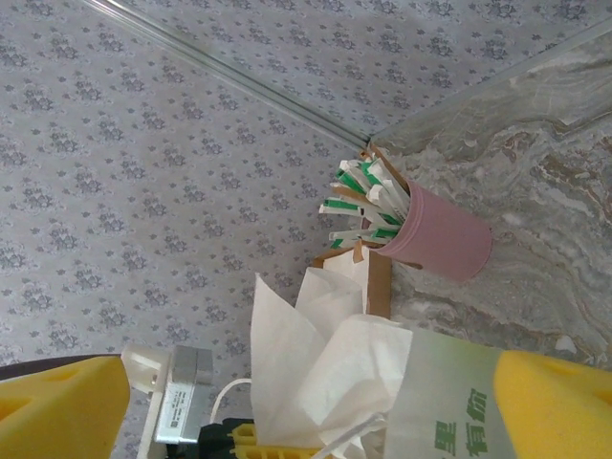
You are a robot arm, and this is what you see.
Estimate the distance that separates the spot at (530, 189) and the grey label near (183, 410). 0.507 m
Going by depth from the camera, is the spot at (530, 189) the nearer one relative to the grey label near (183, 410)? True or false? false
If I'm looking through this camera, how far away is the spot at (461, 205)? 0.609 m
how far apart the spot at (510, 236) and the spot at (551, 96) 0.214 m
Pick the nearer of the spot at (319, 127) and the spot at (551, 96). the spot at (551, 96)
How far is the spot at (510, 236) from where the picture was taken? 0.509 m
